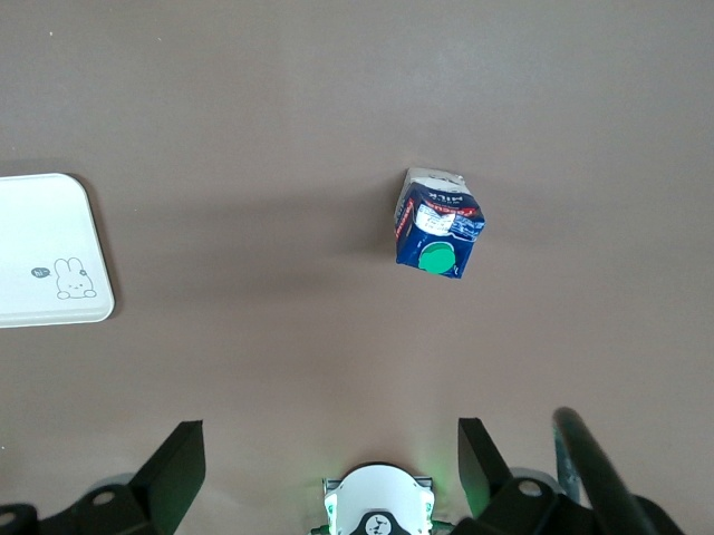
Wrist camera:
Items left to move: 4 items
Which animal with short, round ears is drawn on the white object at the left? Its ears are long, like a rabbit's.
Estimate depth: the milk @ x=438, y=230. I need it in centimeters. Roughly is fine. Return JSON. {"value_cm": 39}
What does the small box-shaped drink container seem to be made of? It seems to be made of coated cardboard.
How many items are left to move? There are 4 items left to move.
Find the depth of pixel x=80, y=488. I need it in centimeters. Roughly is fine. Return JSON. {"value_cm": 77}
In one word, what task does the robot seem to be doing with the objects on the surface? Grasping
Which is the closer of the two, pixel x=276, y=441 or pixel x=204, y=254? Return JSON. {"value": "pixel x=204, y=254"}
